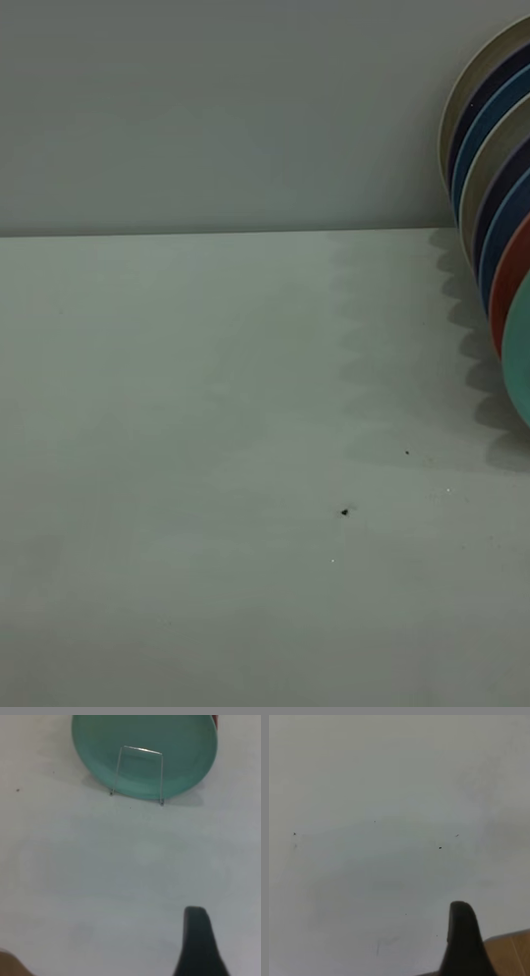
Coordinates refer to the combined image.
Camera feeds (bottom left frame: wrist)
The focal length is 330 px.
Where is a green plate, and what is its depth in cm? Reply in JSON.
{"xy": [143, 731], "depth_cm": 50.6}
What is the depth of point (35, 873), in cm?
46.4
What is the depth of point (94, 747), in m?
0.525
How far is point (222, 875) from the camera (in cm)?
48.1
